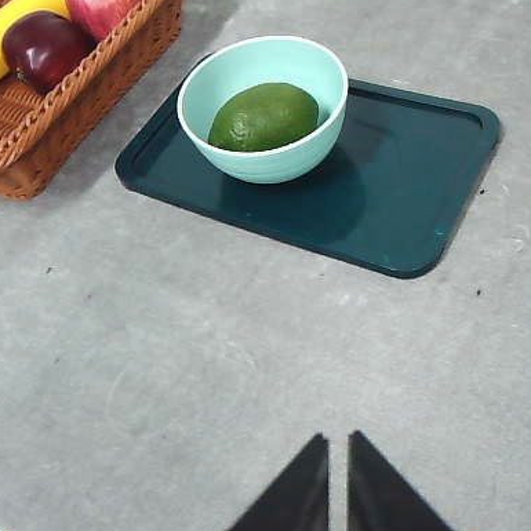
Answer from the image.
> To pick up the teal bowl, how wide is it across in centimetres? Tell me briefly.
Looks like 11.5 cm.
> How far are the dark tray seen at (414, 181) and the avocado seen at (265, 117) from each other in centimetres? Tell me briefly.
It's about 11.4 cm.
